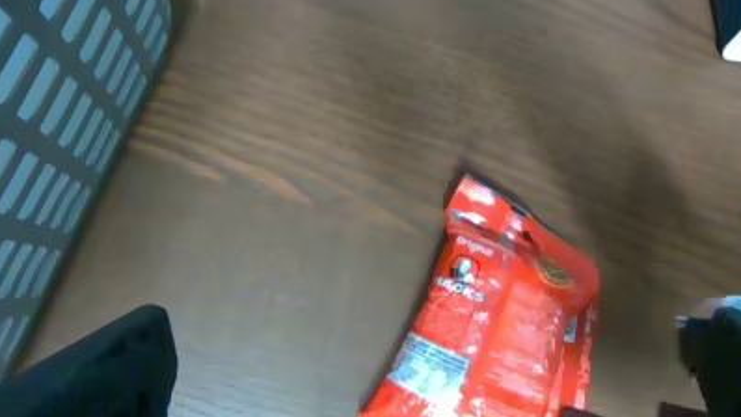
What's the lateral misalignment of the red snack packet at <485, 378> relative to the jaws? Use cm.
Right 3.2 centimetres
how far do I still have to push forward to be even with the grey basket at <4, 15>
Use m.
0.132 metres
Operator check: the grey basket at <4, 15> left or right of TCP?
Left
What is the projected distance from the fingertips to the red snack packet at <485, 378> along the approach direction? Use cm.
18.9 centimetres
